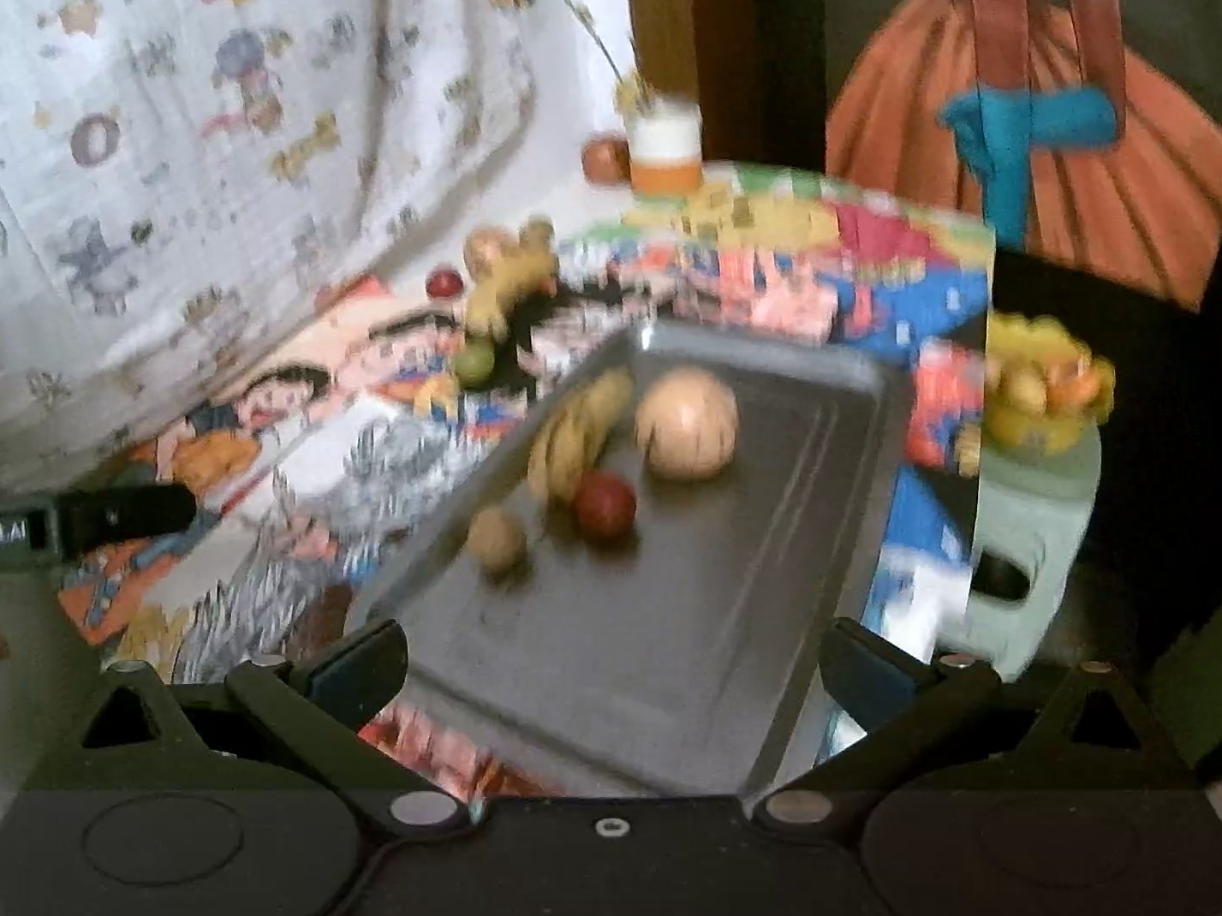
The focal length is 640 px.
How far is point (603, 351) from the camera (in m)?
0.414
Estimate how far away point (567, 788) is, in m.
0.202
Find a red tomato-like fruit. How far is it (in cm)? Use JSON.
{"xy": [606, 505], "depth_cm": 29.6}
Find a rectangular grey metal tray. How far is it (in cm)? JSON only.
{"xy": [692, 651], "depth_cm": 25.7}
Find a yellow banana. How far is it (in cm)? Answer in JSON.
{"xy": [576, 437], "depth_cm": 32.9}
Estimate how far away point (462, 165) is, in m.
0.556
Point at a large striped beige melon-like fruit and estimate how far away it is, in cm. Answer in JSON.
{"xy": [685, 424], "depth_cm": 30.8}
